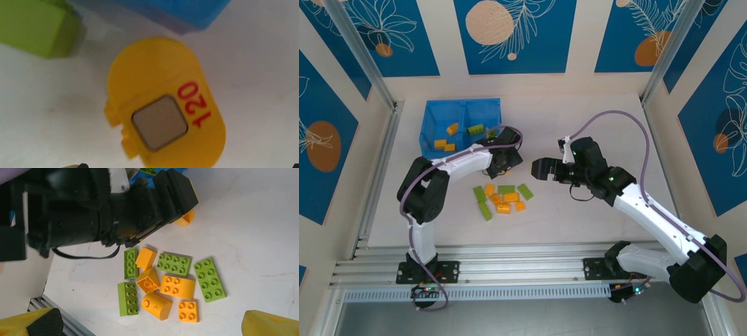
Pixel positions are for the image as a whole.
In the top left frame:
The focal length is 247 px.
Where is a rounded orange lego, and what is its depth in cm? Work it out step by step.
Location: (165, 110)
Edge pixels: (123, 127), (209, 91)
Size in the image = √((209 − 123)² + (127 − 91)²) = 93 px
Real size ≈ 3.8 cm
Distance from the camera = focal length × real size / size in the image = 247 × 3.8 / 93 = 10.1 cm
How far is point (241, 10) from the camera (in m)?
0.136
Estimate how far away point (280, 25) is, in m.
0.144
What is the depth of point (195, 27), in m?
0.078
